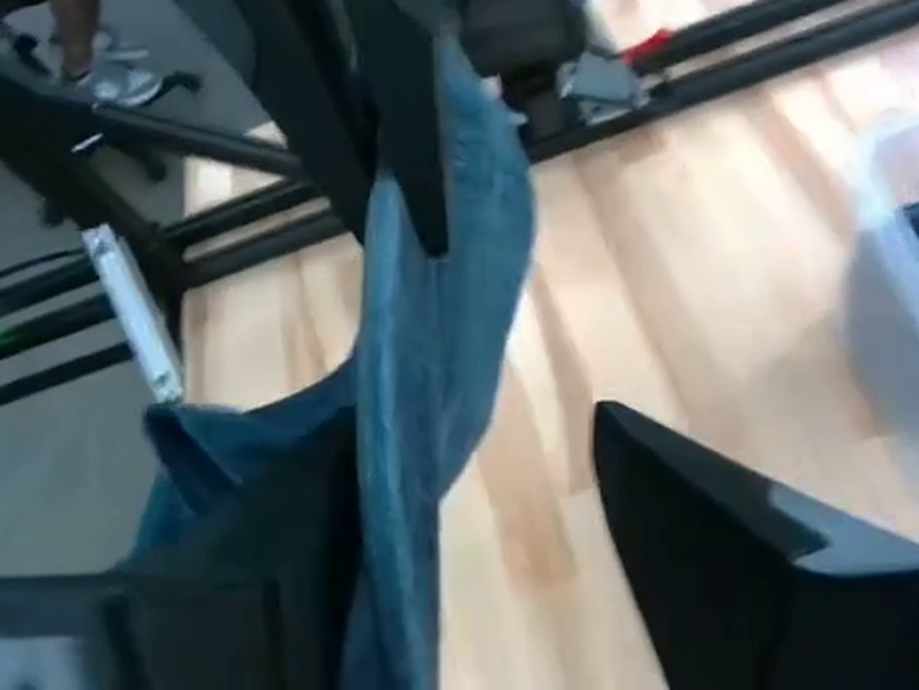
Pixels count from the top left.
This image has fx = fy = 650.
> What lateral offset separates the cloth located at column 436, row 309 from the gripper's fingertips? (in centimeters)
left: 1 centimeter
> Report the depth value at the cloth located at column 436, row 309. (in centimeters)
12 centimeters
